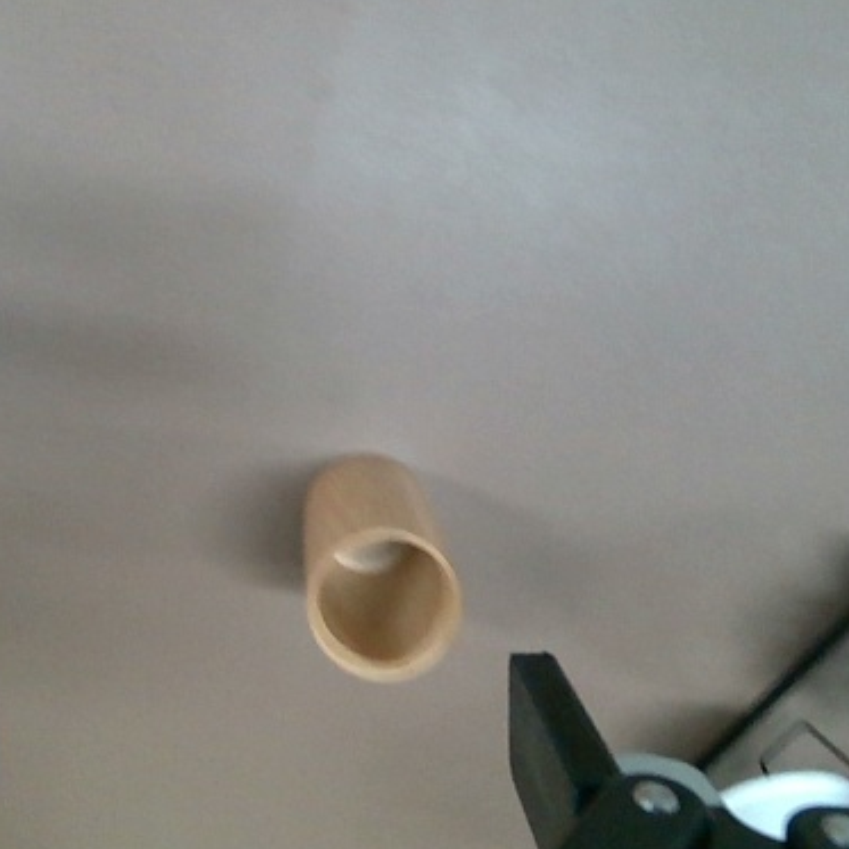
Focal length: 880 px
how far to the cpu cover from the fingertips I don't see the cpu cover anywhere in the frame.
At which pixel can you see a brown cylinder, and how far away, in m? (x=381, y=574), 0.541 meters
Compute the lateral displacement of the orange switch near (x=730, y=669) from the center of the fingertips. I can't see the orange switch here.
